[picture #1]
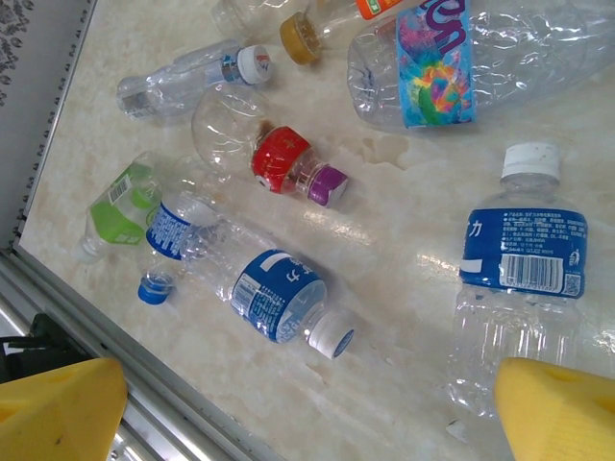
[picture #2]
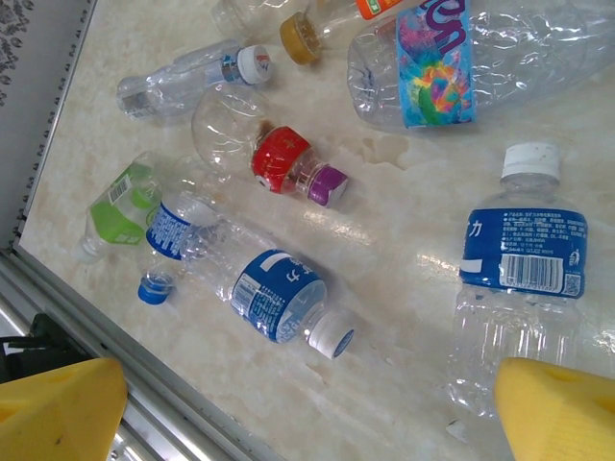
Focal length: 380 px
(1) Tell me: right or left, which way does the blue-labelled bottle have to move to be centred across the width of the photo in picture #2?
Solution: left
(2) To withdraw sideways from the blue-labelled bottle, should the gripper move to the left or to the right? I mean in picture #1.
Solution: left
